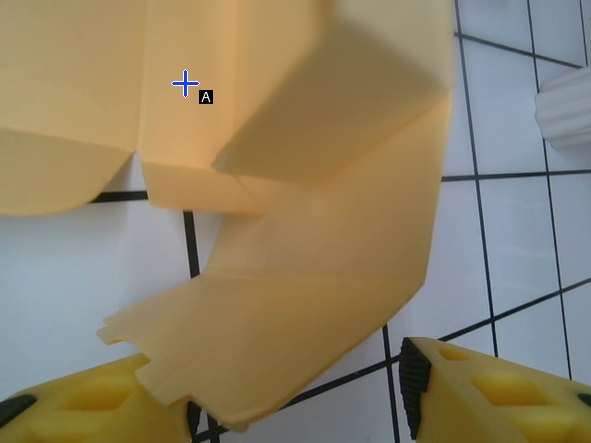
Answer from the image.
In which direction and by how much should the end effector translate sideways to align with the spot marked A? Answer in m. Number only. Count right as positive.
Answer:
-0.048
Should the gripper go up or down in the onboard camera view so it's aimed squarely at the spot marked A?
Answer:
up
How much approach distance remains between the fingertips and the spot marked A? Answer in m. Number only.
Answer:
0.092
